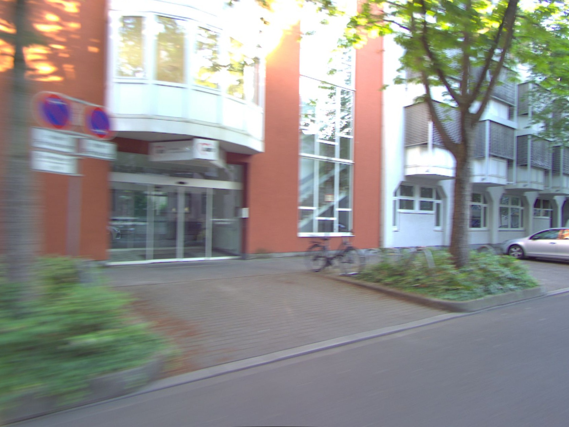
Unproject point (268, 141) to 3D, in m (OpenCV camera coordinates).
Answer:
(-0.55, -2.37, 11.94)

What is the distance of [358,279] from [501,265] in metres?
3.53

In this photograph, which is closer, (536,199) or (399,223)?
(399,223)

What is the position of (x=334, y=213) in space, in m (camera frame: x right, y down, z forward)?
(2.44, -0.01, 17.12)

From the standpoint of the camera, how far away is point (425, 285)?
22.7 ft

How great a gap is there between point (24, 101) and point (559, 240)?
1769cm

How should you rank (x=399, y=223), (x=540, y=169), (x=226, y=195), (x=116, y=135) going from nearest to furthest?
1. (x=116, y=135)
2. (x=226, y=195)
3. (x=399, y=223)
4. (x=540, y=169)

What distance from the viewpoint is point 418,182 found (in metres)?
16.9

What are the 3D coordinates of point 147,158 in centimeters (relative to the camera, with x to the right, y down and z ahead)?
(-449, -173, 1137)

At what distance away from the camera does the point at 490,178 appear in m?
18.0

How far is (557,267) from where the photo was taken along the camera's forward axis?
12.6 metres

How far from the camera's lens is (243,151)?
11.4 metres

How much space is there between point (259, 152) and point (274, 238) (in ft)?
9.32

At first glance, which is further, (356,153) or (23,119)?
(356,153)

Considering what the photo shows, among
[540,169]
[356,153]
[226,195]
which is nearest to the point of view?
[226,195]

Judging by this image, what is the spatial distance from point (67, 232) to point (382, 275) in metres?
7.64

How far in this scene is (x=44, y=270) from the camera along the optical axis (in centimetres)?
447

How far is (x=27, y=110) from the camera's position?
132 inches

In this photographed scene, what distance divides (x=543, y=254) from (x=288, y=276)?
494 inches

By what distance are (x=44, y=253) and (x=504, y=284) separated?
10467 mm

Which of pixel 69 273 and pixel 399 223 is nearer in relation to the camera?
pixel 69 273

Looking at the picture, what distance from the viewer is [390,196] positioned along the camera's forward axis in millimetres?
15260

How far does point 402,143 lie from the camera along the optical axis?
614 inches
